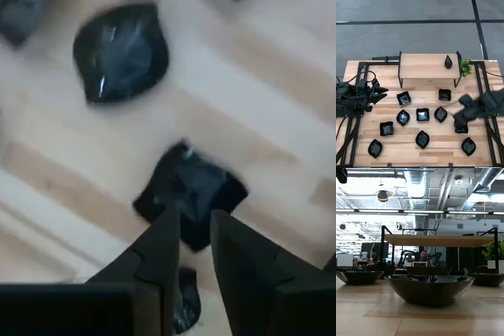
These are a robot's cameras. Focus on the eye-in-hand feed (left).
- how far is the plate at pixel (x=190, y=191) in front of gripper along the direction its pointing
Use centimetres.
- 18.0 centimetres along the approach axis.
